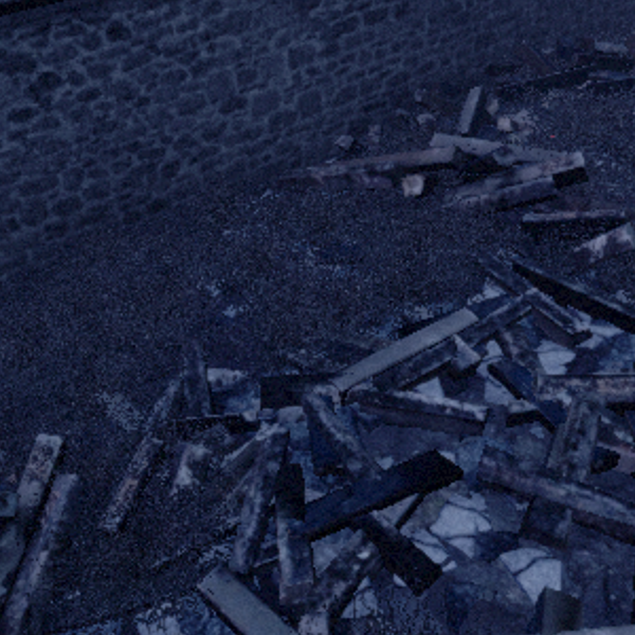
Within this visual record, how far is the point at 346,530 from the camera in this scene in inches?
174

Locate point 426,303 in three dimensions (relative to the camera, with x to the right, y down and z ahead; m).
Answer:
(0.97, -0.13, 6.21)

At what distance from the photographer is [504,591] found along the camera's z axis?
4032 millimetres

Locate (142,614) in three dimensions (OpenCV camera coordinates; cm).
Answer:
(-99, 167, 381)

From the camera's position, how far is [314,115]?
8312mm

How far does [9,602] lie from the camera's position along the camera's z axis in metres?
3.97

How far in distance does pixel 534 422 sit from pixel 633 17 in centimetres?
923

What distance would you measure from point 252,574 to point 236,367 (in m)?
2.09

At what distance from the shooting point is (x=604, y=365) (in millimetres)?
5429

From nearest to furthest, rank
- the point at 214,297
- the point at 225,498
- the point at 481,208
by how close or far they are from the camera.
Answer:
the point at 225,498 < the point at 214,297 < the point at 481,208

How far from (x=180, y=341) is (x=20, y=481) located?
1.88 metres

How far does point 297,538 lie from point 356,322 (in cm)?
221

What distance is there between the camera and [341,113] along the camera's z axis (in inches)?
337

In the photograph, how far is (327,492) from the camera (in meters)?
4.67

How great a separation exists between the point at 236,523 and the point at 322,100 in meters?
5.61

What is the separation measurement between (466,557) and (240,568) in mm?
1376

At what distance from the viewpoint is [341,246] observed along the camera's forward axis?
685 cm

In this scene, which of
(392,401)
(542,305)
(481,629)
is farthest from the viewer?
(542,305)

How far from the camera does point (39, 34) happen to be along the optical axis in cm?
603

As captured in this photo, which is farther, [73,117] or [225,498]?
[73,117]

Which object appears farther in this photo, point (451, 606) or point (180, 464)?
point (180, 464)

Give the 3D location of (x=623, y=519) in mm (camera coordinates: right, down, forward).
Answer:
(1804, 1195, 4150)

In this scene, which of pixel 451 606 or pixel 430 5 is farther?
pixel 430 5
